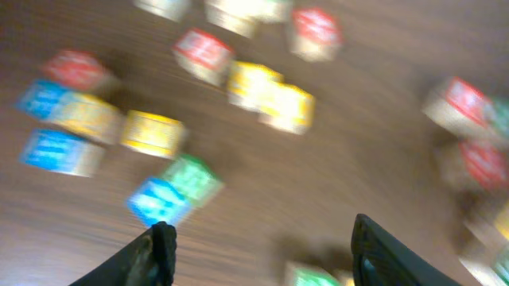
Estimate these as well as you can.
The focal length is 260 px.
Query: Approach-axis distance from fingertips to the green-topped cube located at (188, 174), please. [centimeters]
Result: 10.7 cm
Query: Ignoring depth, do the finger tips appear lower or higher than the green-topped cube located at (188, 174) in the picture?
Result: lower
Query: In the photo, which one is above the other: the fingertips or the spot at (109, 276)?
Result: the fingertips
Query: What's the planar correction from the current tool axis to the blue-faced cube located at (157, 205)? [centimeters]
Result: left: 7.6 cm, down: 6.1 cm
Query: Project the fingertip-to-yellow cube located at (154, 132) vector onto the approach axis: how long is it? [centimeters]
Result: 12.9 cm
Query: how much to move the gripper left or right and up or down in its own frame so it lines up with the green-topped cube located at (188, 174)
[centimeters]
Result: left: 5.4 cm, down: 4.3 cm
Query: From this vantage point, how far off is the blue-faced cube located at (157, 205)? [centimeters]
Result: 20.3 cm
